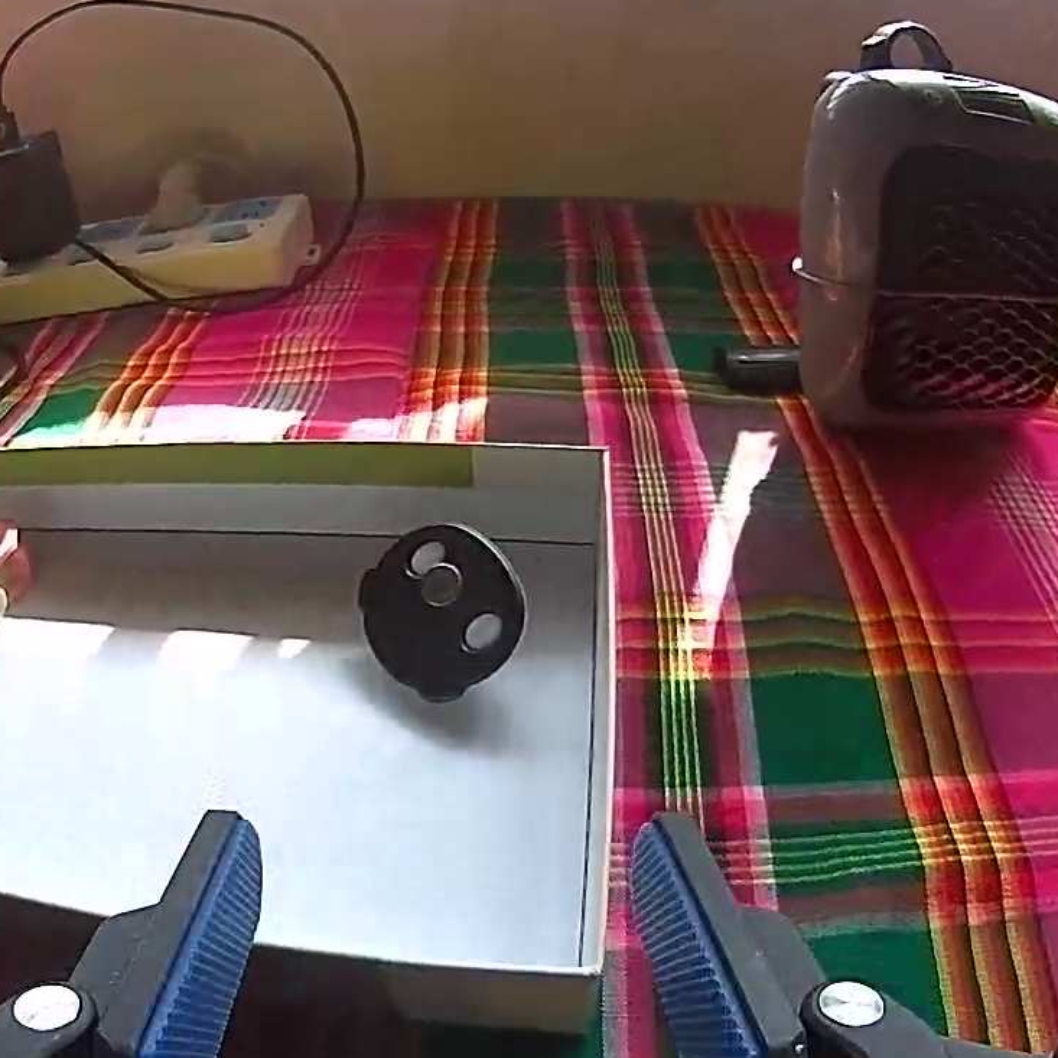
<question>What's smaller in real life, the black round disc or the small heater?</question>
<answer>The black round disc.</answer>
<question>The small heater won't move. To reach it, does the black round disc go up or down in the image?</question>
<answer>Up.</answer>
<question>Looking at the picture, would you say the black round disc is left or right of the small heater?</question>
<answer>Left.</answer>
